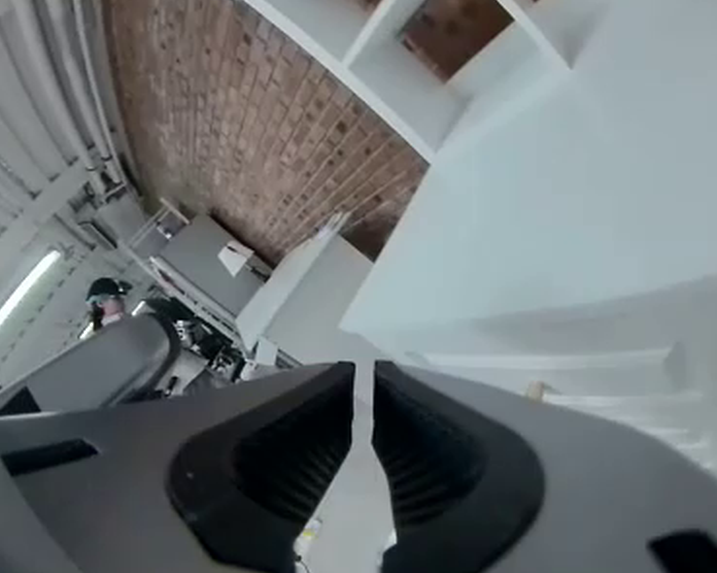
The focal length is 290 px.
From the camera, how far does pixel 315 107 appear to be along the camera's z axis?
0.901 meters

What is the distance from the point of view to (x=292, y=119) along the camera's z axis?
995 mm

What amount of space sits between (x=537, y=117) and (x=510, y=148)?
5.3 cm

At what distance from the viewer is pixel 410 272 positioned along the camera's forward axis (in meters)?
0.335

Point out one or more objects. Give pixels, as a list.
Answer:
- small handle [535,391]

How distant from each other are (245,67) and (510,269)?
1.169m

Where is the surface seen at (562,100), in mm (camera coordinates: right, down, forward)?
(234, -200, 243)

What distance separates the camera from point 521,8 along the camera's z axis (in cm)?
24.0

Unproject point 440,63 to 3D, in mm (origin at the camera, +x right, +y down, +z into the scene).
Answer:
(209, -556, 584)

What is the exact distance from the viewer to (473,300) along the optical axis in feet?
0.717

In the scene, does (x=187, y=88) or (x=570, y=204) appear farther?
(x=187, y=88)

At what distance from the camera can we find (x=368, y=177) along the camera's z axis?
108.7 centimetres

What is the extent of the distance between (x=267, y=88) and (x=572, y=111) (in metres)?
1.060

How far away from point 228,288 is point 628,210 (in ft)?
7.730

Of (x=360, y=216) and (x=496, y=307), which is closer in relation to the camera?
(x=496, y=307)

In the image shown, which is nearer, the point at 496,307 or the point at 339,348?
the point at 496,307

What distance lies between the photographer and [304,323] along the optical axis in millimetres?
1019

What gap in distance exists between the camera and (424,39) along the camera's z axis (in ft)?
1.805
